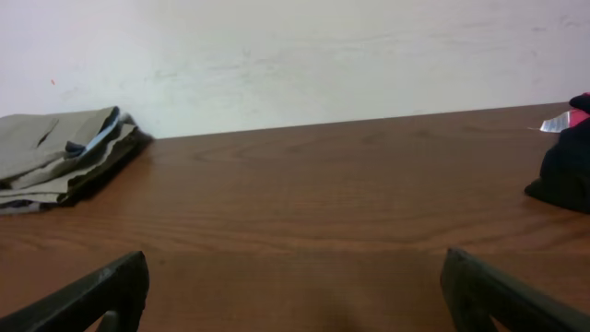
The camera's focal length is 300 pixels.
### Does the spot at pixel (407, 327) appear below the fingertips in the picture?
Yes.

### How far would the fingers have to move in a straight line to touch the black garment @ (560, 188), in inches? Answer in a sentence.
The Euclidean distance from the gripper fingertips to the black garment @ (560, 188) is 14.8 inches.

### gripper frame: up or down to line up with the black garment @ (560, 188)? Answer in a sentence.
In the gripper's own frame, pointing straight at the black garment @ (560, 188) requires the gripper to move down.

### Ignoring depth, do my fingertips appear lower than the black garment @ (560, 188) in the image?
Yes.

